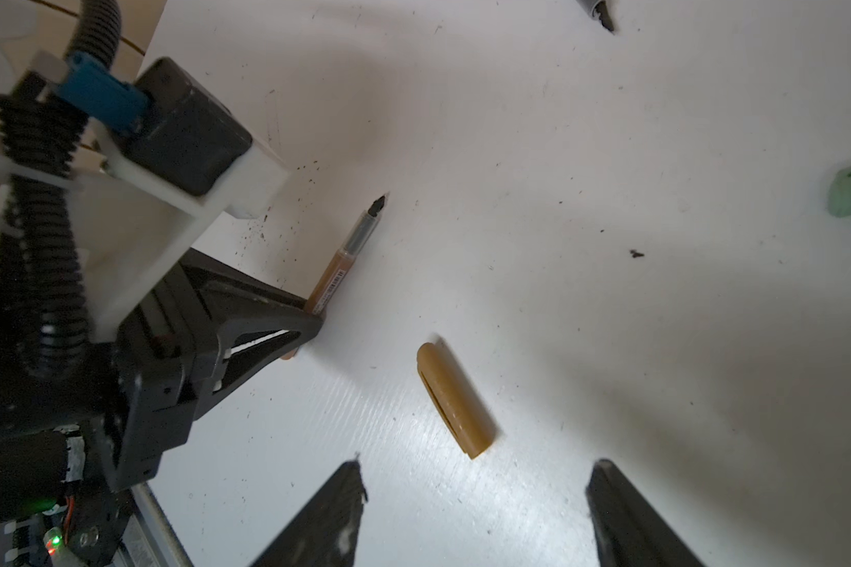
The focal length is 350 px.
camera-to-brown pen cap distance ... 17.0 centimetres.
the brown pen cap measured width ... 2.0 centimetres.
